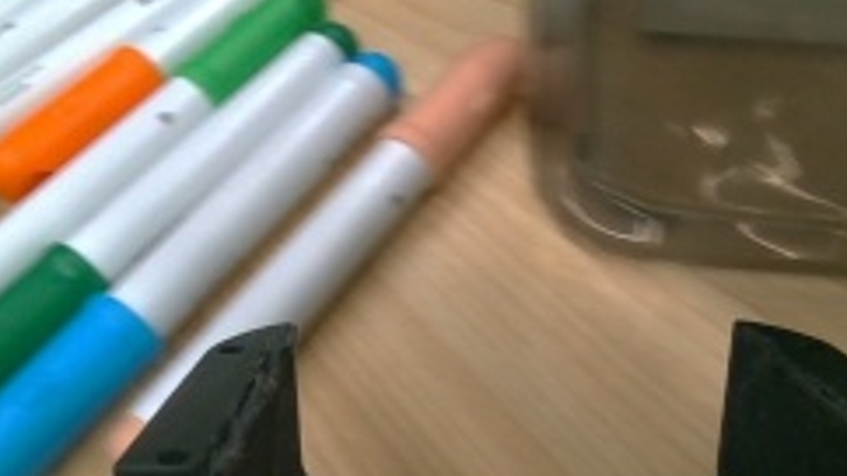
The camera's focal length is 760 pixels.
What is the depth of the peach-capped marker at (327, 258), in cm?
16.7
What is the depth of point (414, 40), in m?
0.21
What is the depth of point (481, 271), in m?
0.17
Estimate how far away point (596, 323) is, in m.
0.16
